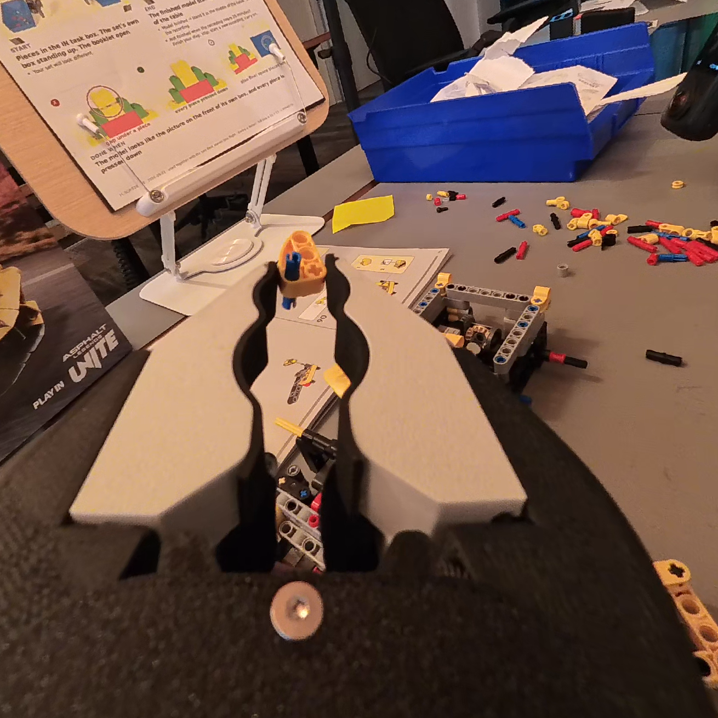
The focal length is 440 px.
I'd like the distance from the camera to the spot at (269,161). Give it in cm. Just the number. 48.9
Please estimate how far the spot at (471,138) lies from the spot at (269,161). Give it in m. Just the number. 0.233
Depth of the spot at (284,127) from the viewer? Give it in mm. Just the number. 433
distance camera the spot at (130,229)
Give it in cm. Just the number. 36.4
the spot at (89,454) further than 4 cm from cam yes
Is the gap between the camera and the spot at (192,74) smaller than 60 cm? yes
